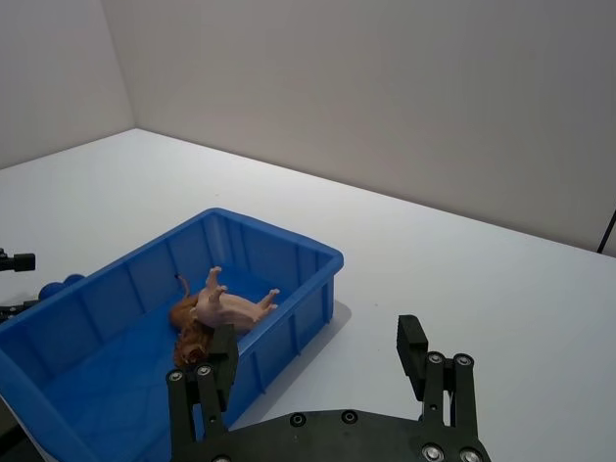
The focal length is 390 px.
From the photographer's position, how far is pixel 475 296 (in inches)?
15.47

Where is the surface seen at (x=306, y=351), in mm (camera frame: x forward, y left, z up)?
(346, 2, -109)

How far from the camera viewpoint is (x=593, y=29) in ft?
1.182

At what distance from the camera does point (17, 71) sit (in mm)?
719

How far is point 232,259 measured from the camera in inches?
17.58

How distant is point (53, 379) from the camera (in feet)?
1.069

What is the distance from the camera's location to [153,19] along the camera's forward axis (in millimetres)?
728

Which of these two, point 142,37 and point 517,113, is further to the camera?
point 142,37

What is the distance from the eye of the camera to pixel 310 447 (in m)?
0.103

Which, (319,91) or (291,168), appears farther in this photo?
(291,168)

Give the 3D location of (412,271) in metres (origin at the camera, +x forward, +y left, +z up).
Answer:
(0.432, -0.117, -0.045)

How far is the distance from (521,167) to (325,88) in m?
0.288

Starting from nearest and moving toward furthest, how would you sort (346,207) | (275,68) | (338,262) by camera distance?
(338,262) → (346,207) → (275,68)

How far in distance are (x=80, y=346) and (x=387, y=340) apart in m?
0.276

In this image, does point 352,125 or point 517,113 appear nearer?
point 517,113

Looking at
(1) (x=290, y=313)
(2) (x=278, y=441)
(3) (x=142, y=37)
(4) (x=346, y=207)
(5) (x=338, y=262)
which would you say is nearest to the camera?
(2) (x=278, y=441)

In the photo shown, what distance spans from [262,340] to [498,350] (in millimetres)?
209

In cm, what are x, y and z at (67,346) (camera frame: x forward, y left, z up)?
(33.0, 20.9, -10.1)

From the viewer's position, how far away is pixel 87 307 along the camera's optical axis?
0.337 metres

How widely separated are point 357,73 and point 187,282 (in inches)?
14.00

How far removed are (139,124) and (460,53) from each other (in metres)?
0.776

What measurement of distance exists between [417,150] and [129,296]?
15.73 inches

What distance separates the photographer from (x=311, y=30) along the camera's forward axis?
1.774 feet
